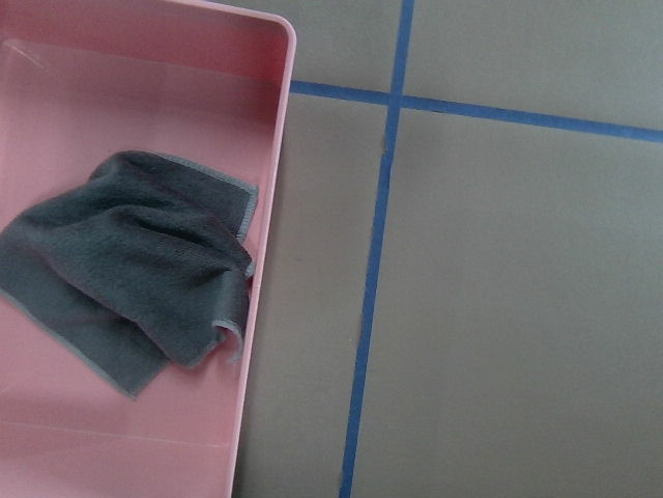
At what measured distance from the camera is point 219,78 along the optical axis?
15.05 inches

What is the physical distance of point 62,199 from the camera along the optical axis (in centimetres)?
35.4

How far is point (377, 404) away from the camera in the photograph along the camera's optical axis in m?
0.407

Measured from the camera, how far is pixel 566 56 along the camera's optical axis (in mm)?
401

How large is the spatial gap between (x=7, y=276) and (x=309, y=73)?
28.7 cm

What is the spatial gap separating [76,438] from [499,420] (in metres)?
0.352

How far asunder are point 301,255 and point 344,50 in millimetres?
171

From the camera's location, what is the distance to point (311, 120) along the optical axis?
391mm

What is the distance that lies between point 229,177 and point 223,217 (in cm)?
3.2

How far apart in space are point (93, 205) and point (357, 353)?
0.777 ft

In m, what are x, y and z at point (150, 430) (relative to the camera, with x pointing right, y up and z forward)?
(-0.150, -0.150, 0.394)

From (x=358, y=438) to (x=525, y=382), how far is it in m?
0.152

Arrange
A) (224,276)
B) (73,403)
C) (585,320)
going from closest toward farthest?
(224,276), (73,403), (585,320)

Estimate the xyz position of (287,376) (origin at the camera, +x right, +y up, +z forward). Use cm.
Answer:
(-3.8, -10.8, 40.1)

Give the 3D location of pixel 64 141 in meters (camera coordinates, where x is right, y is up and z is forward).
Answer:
(-0.212, 0.083, 0.378)

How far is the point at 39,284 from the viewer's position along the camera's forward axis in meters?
0.376

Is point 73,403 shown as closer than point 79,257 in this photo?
No

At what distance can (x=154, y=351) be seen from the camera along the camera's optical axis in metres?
0.388

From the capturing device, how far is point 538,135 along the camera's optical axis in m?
0.403

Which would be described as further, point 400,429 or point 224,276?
point 400,429

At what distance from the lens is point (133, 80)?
378 millimetres

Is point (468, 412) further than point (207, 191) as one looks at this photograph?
Yes

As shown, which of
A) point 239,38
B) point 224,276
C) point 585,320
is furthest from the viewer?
point 585,320
